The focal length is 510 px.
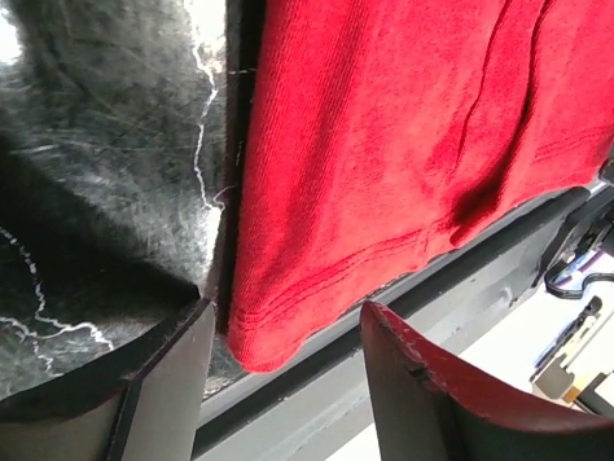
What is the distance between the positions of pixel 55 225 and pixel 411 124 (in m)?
0.101

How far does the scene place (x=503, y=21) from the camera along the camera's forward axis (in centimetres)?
15.6

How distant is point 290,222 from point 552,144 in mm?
160

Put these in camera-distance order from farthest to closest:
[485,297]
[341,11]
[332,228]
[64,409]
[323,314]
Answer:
[485,297] → [323,314] → [332,228] → [341,11] → [64,409]

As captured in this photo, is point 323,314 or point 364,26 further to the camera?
point 323,314

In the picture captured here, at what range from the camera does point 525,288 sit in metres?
0.414

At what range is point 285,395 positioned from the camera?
232mm

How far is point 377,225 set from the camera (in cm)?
17.2

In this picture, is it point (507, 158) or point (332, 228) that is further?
point (507, 158)

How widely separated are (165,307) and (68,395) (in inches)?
2.47

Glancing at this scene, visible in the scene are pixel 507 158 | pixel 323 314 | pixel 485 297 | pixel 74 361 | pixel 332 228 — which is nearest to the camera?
pixel 74 361

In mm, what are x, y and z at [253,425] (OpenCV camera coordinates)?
(-24, 88, 225)

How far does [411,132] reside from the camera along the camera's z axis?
0.507 ft

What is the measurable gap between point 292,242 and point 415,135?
2.06 inches

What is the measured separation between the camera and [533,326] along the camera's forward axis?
57.2 cm

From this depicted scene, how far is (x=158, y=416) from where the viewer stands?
0.097 m

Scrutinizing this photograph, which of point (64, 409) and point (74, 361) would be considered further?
point (74, 361)

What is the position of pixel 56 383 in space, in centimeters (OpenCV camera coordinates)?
(-4.2, 2.6, 8.2)

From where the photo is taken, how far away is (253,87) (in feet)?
0.373

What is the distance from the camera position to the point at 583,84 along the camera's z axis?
22.4 cm

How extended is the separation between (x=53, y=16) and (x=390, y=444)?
10.5cm

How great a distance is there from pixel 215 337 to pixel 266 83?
3.51 inches

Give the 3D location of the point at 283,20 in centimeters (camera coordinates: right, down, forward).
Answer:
(-0.5, -4.1, 9.8)
